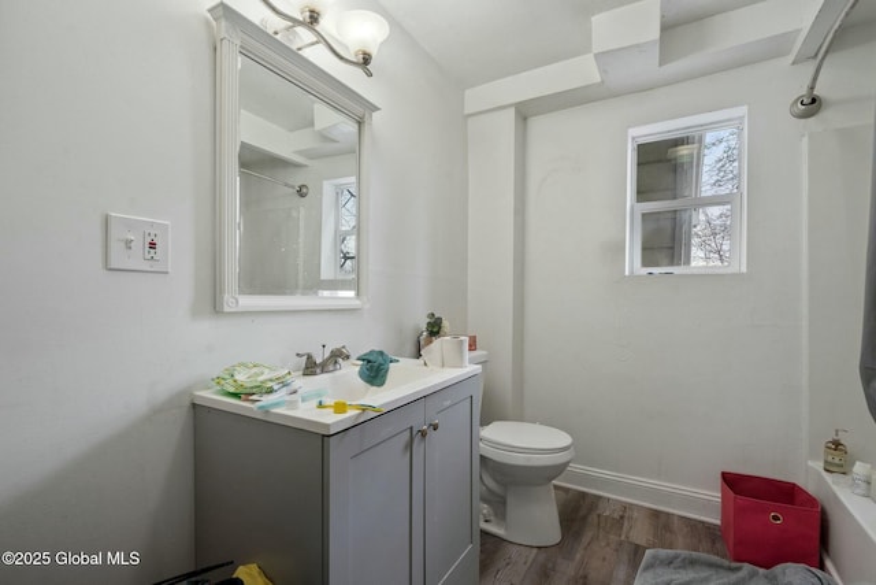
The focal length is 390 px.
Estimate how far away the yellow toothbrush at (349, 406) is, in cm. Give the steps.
Edge pixels: (316, 406), (381, 408)
Physical size across the view ≈ 15.6 cm
Size in the image = √((381 - 316)² + (408 - 406)²) = 65 px
Distance = focal length · physical size / size in the image = 390 · 15.6 / 65 = 93.6 cm
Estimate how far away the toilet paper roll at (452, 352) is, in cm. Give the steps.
Edge pixels: (454, 336), (454, 368)
Physical size across the view ≈ 11.9 cm
Size in the image = 368 - 336 = 32 px
Distance = focal length · physical size / size in the image = 390 · 11.9 / 32 = 145.0 cm
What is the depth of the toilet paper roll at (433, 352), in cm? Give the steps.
Edge pixels: (438, 337), (438, 368)
Physical size across the view ≈ 11.5 cm
Size in the image = 368 - 337 = 31 px
Distance = focal length · physical size / size in the image = 390 · 11.5 / 31 = 144.7 cm
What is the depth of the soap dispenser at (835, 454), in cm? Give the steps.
Edge pixels: (836, 429), (835, 473)
Physical size across the view ≈ 18.5 cm
Size in the image = √((836 - 835)² + (473 - 429)²) = 44 px
Distance = focal length · physical size / size in the image = 390 · 18.5 / 44 = 164.0 cm
